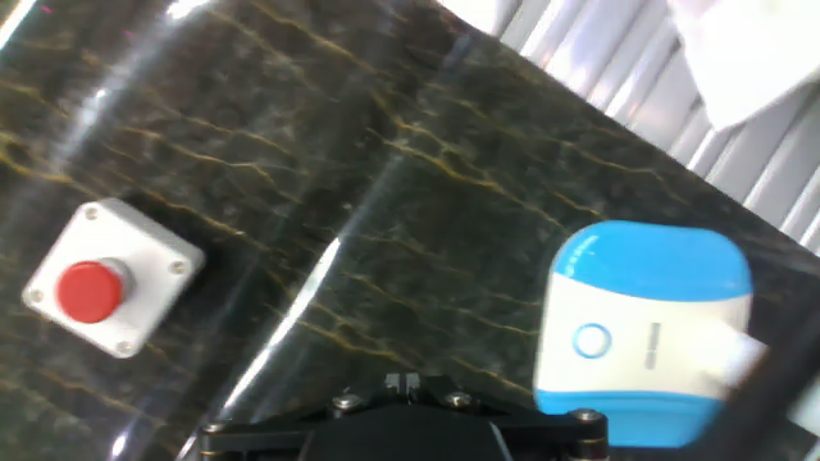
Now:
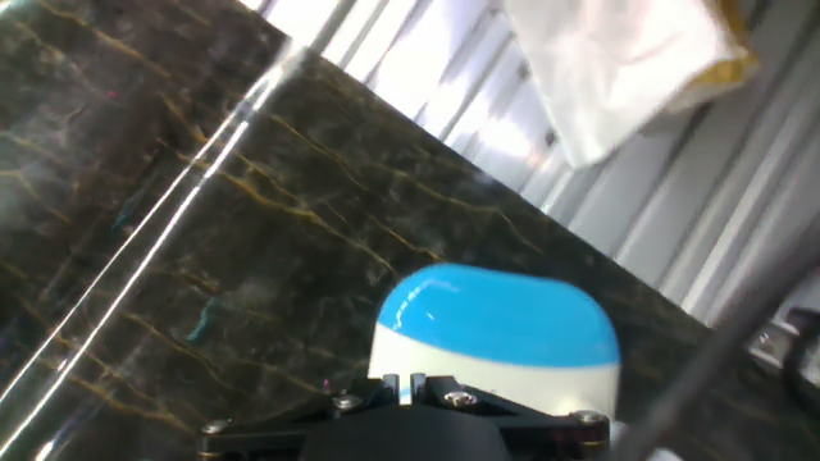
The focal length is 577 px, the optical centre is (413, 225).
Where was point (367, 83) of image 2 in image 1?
[544, 67]
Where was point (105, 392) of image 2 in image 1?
[340, 338]
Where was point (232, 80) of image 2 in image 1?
[428, 72]
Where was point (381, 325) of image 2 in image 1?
[556, 274]
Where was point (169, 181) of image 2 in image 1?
[379, 164]
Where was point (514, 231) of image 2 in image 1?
[663, 188]
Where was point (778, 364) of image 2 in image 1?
out of view
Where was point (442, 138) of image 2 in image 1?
[604, 111]
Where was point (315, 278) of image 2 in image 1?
[501, 238]
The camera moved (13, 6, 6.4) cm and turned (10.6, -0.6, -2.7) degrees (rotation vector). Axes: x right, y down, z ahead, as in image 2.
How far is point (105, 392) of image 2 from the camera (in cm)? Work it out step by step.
In image 1: (340, 338)
Lens distortion: small
Corrected for the turn = (340, 338) rotated by (-10.6, 0.6, 2.7) degrees = (334, 450)
Disparity in x = 334 - 105 = 229 px
Pixels from centre = 334 - 413 = -79 px
Depth = (focal length * move right - pixels from centre * move ahead) / disparity = (577 * 13 - (-79) * 6.4) / 229 = (7501 - (-505.6)) / 229 = 8006.6 / 229 = 35.0 cm
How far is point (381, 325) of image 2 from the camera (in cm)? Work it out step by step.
In image 1: (556, 274)
Lens distortion: small
Corrected for the turn = (556, 274) rotated by (-10.6, 0.6, 2.7) degrees = (562, 392)
Disparity in x = 562 - 381 = 181 px
Pixels from centre = 562 - 413 = 149 px
Depth = (focal length * move right - pixels from centre * move ahead) / disparity = (577 * 13 - 149 * 6.4) / 181 = (7501 - 953.6) / 181 = 6547.4 / 181 = 36.2 cm
